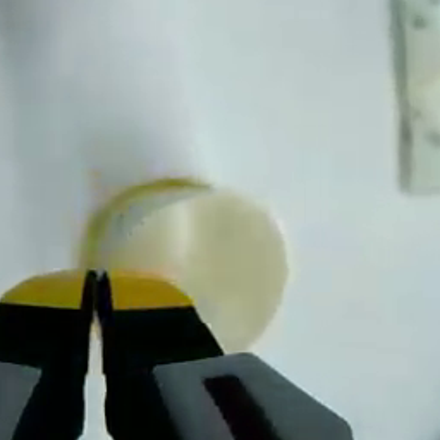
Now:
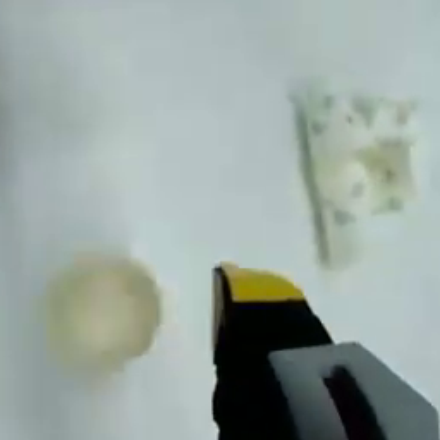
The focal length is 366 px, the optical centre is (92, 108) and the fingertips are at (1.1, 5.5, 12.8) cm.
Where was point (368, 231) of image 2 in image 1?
out of view
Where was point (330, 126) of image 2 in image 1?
[436, 25]
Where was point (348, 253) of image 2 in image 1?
[439, 180]
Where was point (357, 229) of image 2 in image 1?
out of view
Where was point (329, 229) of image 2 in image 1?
[415, 145]
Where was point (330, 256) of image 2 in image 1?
[413, 179]
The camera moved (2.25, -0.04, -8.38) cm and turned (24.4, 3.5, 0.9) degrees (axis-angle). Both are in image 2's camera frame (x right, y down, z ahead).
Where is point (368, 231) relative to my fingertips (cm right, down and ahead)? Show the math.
In image 1: out of view, so can't triangulate
Estimated depth ≈ 22.3 cm
Right of the camera ≈ 22.6 cm
Down from the camera ≈ 10.0 cm
Offset = (right, down, depth) - fingertips = (22.6, 10.0, 22.3) - (1.1, 5.5, 12.8) = (21.5, 4.5, 9.5) cm
Between the fingers? no
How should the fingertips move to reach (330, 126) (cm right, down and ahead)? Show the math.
In image 1: (436, 25)
Lens distortion: too large to triangulate
Estimated depth ≈ 27.7 cm
Right of the camera ≈ 21.4 cm
Down from the camera ≈ 1.6 cm
Offset = (right, down, depth) - fingertips = (21.4, 1.6, 27.7) - (1.1, 5.5, 12.8) = (20.3, -3.9, 14.9) cm
Between the fingers? no
